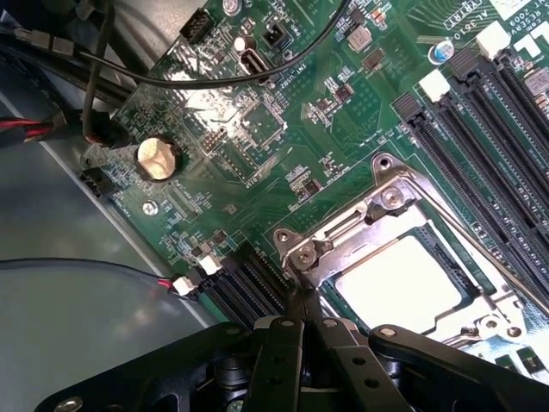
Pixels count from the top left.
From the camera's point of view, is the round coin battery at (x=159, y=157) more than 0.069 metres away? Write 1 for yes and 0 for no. 1
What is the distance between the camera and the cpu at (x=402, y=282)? Estimated at 0.147 metres.
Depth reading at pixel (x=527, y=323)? Around 0.147 metres.
